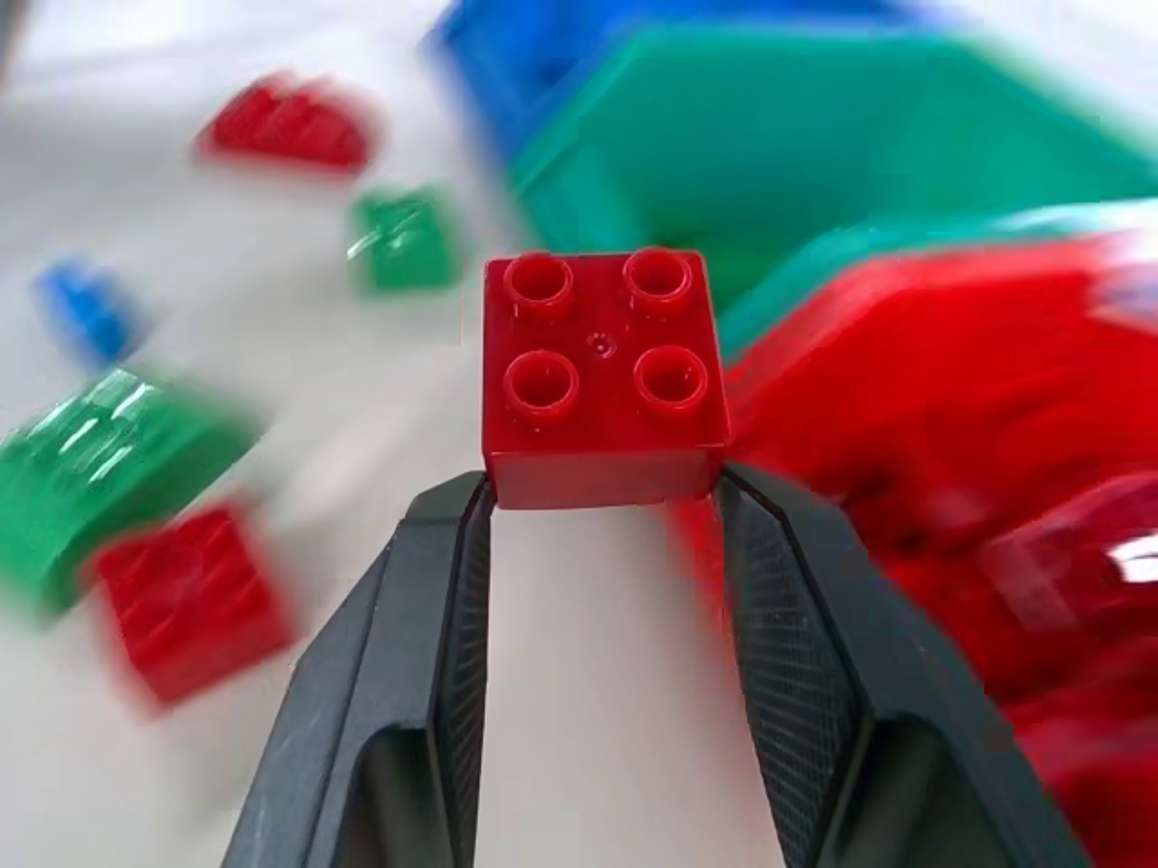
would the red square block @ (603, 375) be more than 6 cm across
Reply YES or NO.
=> NO.
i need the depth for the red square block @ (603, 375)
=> Depth: 3.8 in.
